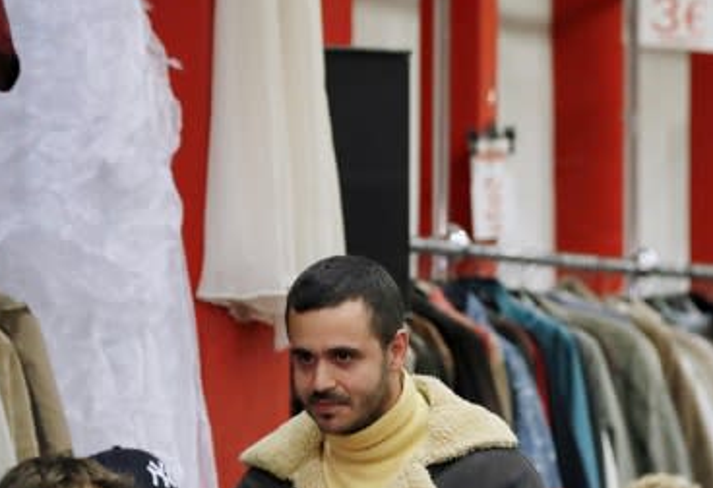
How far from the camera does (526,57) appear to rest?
16883 mm

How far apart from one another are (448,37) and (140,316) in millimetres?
3854

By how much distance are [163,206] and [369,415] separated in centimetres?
312

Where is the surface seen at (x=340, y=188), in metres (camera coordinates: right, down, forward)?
(-0.04, -0.13, 11.74)

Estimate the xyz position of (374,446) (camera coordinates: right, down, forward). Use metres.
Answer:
(0.03, 0.32, 7.93)

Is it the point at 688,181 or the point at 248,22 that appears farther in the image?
the point at 688,181

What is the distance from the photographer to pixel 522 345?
13543 millimetres

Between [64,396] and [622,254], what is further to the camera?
[622,254]

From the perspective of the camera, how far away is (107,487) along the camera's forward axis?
25.8ft

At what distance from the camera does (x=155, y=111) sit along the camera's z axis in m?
11.1

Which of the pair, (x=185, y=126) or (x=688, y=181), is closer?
(x=185, y=126)

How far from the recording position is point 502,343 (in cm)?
1338

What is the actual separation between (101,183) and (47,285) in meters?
0.25

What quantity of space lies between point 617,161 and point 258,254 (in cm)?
565

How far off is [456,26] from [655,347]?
4.72ft

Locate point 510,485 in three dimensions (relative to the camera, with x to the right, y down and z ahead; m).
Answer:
(0.24, 0.37, 7.84)

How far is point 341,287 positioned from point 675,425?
20.1 feet

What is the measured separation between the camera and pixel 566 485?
13449mm

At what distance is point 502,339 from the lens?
13523 mm

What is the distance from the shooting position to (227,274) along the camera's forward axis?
11.3m

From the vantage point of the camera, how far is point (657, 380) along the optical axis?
1411 centimetres
